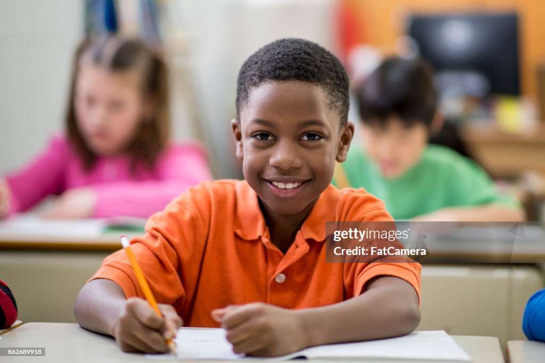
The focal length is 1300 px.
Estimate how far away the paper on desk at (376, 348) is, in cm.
139.5
